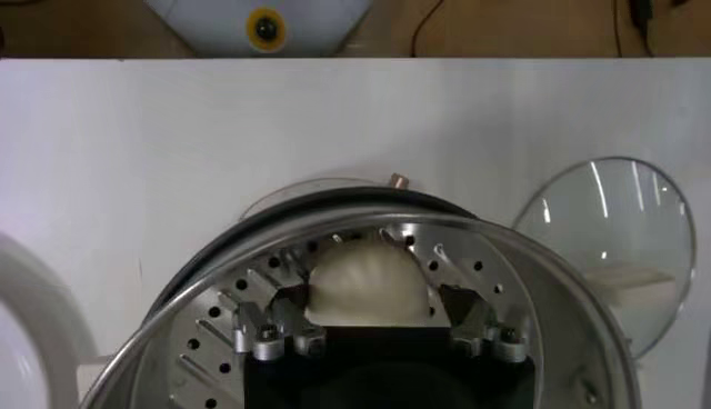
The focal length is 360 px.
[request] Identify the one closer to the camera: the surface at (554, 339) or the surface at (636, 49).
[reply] The surface at (554, 339).
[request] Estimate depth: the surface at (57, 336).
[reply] Around 0.33 metres.
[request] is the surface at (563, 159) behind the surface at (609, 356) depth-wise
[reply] Yes.
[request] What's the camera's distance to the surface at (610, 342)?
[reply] Around 0.19 metres.
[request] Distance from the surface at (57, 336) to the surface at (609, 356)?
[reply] Around 0.44 metres.
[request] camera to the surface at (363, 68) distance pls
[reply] Around 0.36 metres.
